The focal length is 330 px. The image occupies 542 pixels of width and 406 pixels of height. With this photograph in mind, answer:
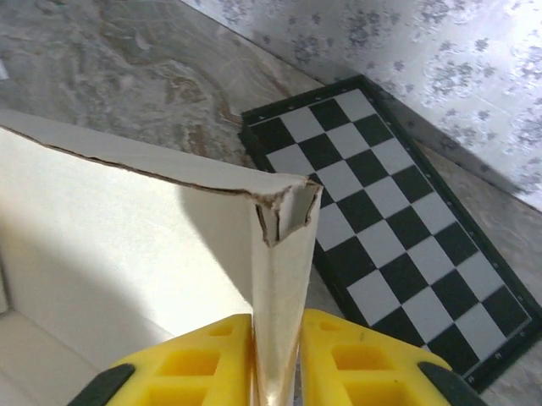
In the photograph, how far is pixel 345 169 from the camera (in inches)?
14.45

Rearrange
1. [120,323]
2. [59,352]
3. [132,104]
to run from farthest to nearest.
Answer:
[132,104] → [59,352] → [120,323]

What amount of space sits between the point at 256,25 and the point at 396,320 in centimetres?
40.9

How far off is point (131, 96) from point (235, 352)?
404 millimetres

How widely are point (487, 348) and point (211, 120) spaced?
1.255 ft

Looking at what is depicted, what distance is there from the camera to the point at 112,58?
418 millimetres

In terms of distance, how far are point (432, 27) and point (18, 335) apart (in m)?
0.447

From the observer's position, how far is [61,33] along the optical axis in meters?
0.420

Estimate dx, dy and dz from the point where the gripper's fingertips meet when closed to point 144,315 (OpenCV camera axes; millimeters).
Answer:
(-64, 20, 69)

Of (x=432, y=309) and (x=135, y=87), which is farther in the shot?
(x=135, y=87)

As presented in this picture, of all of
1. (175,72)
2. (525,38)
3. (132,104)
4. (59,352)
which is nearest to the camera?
(59,352)

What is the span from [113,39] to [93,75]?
0.067 metres

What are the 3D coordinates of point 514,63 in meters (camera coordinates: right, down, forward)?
(0.248, -0.143, 0.335)

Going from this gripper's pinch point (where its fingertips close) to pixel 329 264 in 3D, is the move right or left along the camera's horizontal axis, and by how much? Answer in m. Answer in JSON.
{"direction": "right", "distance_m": 0.055}

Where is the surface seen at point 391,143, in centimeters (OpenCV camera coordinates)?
(14.3, -7.2, 39.5)

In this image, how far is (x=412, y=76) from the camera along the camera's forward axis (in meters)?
0.398

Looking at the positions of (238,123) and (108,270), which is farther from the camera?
(238,123)

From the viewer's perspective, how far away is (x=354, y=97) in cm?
41.4

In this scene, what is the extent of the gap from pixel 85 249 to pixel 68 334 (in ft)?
0.252

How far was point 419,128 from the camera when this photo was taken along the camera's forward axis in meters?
0.447

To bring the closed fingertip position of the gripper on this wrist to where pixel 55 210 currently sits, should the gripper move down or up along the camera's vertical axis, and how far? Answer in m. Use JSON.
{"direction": "up", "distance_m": 0.032}

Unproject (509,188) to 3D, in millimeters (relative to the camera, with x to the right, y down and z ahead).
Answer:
(325, -21, 449)

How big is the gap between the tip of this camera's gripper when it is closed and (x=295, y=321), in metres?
0.019

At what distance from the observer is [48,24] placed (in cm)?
42.2

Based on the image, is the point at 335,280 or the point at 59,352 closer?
the point at 59,352

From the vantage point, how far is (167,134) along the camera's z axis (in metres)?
0.389

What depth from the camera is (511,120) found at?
0.378 metres
